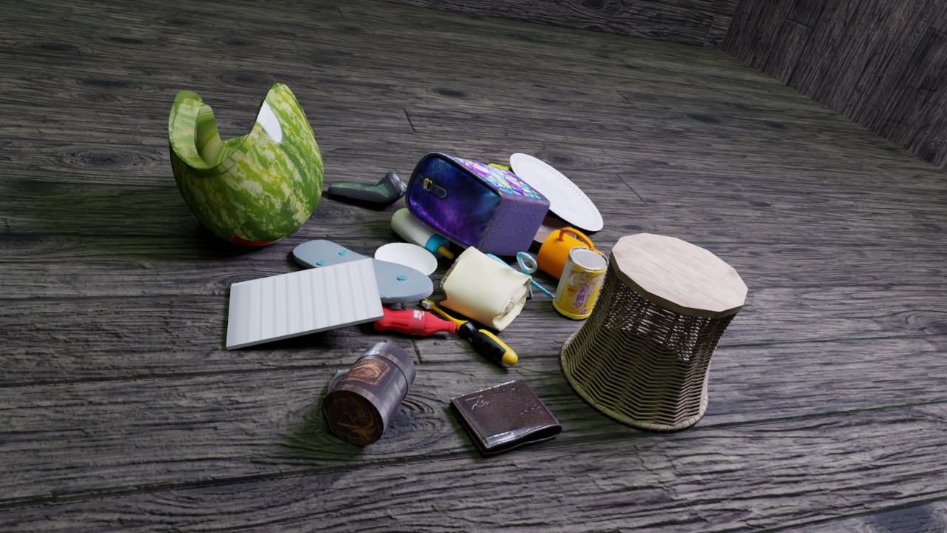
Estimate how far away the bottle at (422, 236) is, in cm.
119.8
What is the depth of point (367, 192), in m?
1.272
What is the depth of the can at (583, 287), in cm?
112.0
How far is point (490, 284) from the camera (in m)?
1.032
